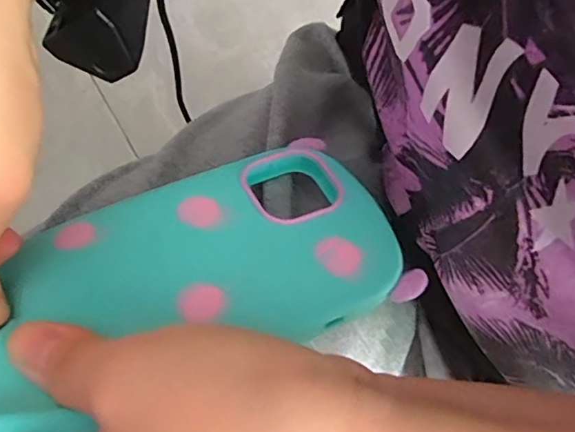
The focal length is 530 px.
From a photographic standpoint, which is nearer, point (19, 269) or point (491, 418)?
point (491, 418)

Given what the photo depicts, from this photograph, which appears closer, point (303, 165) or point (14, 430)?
point (14, 430)

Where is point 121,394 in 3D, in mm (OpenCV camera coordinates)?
(-36, 38, 113)

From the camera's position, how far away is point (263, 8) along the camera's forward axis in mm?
866

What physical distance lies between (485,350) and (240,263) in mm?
111

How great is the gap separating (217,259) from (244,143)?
84 millimetres

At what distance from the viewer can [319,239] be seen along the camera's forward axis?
19.4cm

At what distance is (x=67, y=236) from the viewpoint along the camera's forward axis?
0.19 meters

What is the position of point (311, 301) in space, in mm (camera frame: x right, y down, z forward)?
(8, 29, 178)

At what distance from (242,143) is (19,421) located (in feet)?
0.51

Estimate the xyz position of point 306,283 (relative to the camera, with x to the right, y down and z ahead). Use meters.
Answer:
(0.006, 0.023, 0.183)

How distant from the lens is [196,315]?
170 mm

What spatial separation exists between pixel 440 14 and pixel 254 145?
0.440ft

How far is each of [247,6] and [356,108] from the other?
0.67 meters

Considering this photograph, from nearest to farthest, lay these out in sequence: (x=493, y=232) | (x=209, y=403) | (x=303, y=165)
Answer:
(x=209, y=403)
(x=493, y=232)
(x=303, y=165)

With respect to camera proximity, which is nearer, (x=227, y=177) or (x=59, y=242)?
(x=59, y=242)

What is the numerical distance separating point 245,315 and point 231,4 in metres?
0.81

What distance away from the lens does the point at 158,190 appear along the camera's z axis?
0.679 ft

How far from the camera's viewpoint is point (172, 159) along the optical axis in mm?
249

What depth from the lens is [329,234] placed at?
19.5 cm

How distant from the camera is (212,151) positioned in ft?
0.82

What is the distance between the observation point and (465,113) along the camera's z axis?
0.468 feet

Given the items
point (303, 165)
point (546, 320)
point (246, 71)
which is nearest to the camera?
point (546, 320)
